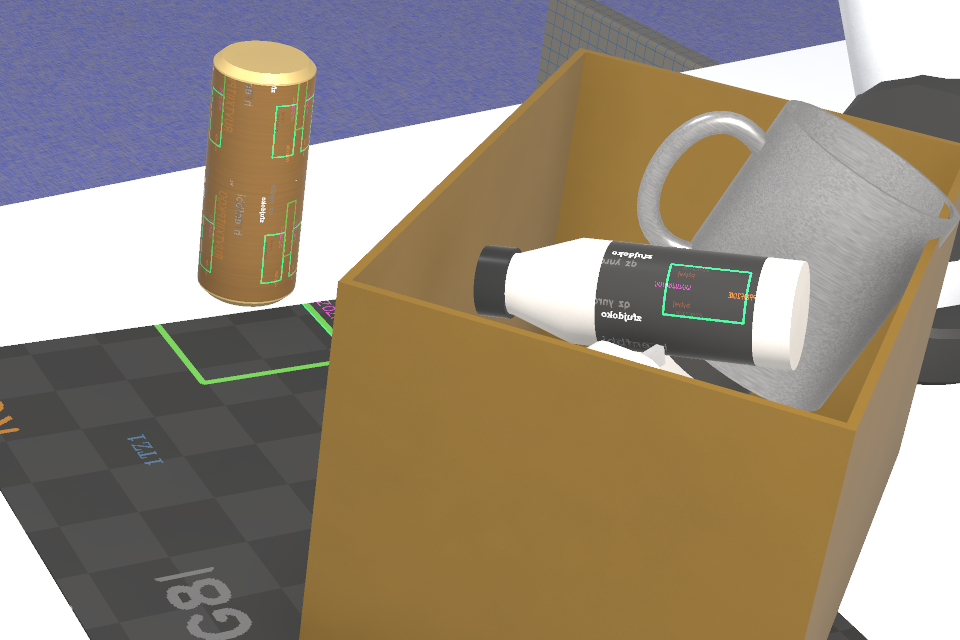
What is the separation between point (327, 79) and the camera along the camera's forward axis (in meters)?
3.25

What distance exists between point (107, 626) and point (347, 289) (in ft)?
0.61

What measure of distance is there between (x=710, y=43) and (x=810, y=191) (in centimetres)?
276.6

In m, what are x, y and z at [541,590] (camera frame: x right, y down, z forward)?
(0.024, 0.105, 0.820)

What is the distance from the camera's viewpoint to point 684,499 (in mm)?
781

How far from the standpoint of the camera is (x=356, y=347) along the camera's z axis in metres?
0.80

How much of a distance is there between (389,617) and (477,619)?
1.52 inches

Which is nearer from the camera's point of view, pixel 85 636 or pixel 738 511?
pixel 738 511

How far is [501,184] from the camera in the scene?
963mm

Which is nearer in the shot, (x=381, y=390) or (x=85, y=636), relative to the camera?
(x=381, y=390)

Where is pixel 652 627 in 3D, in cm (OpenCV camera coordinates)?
(6.6, 11.8, 80.9)

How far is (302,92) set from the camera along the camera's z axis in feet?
3.54

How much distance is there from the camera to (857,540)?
0.94 m

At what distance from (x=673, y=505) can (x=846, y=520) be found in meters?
0.09

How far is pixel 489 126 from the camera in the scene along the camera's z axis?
1.39 meters

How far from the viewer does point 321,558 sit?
33.52 inches

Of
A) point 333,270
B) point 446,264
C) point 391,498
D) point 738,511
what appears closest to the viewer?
point 738,511
